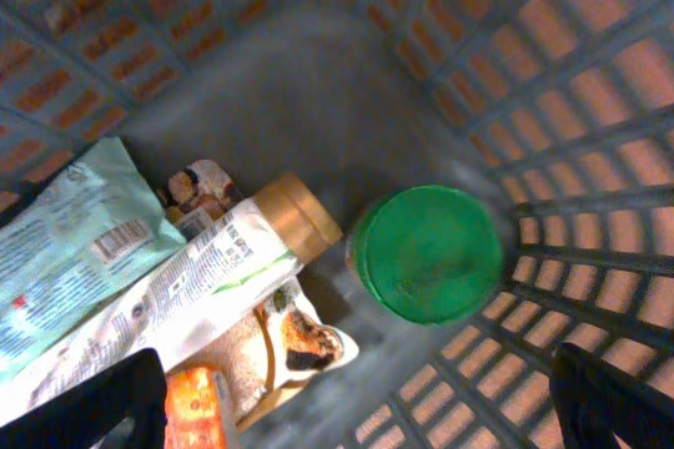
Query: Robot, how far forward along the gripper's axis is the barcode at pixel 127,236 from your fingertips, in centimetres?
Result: ~11.5 centimetres
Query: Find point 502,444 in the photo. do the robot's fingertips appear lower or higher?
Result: Higher
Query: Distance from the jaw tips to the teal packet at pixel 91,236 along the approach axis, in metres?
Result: ~0.113 metres
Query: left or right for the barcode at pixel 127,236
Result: Left
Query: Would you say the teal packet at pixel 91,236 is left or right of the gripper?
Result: Left
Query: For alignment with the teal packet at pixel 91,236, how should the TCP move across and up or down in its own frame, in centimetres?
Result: Left by 13.9 centimetres; down by 2.4 centimetres
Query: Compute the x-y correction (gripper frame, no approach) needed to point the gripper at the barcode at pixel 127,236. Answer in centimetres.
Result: Left by 12.1 centimetres; down by 2.5 centimetres
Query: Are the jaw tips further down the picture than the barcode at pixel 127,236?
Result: Yes
